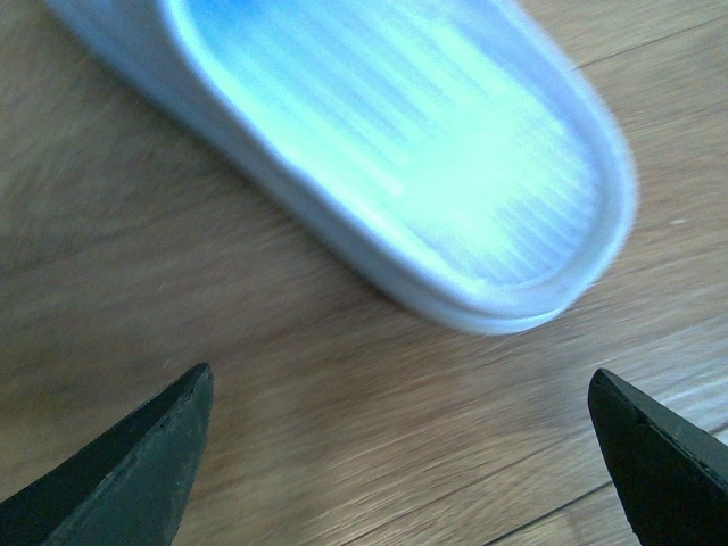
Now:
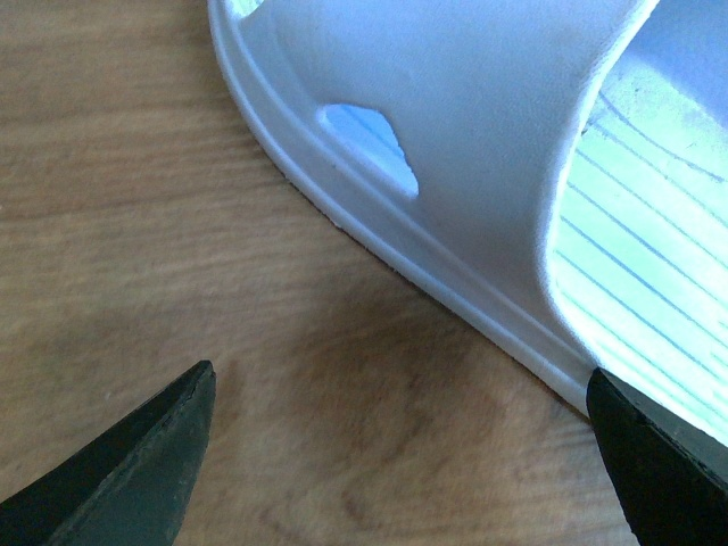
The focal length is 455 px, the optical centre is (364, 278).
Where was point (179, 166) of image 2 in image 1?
out of view
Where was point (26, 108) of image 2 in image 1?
out of view
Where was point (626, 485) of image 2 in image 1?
on the gripper
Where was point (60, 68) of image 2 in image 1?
out of view
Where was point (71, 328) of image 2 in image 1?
out of view
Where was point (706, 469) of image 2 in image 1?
on the gripper
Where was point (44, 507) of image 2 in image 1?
on the gripper
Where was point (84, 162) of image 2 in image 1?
out of view
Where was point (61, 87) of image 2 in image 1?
out of view
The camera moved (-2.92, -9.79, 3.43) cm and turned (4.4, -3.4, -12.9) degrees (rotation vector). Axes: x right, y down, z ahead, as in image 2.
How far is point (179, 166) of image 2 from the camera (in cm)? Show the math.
Same point in image 1: out of view, so can't triangulate
Estimated depth ≈ 13.3 cm
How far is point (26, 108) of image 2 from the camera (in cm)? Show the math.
Same point in image 1: out of view, so can't triangulate
Estimated depth ≈ 13.2 cm
